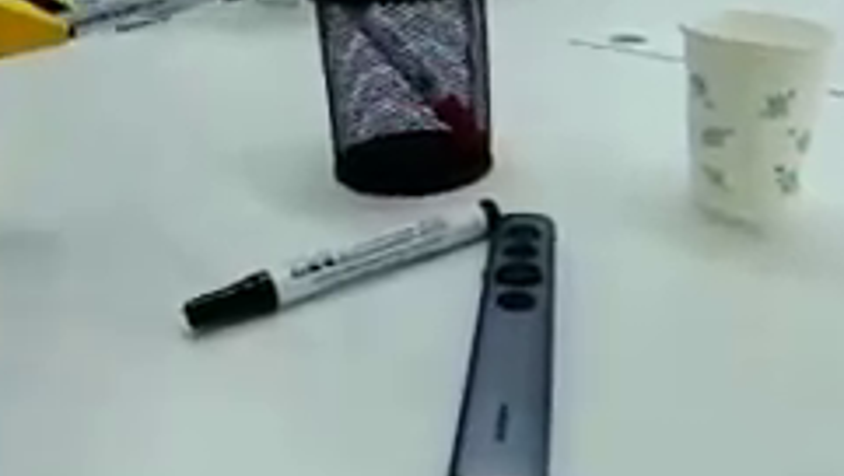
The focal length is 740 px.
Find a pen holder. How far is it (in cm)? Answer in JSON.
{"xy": [404, 33], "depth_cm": 31.2}
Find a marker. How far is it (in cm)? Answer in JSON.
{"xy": [443, 232], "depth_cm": 29.2}
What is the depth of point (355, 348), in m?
0.25
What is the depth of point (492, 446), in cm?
17.9
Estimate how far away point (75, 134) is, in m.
0.51
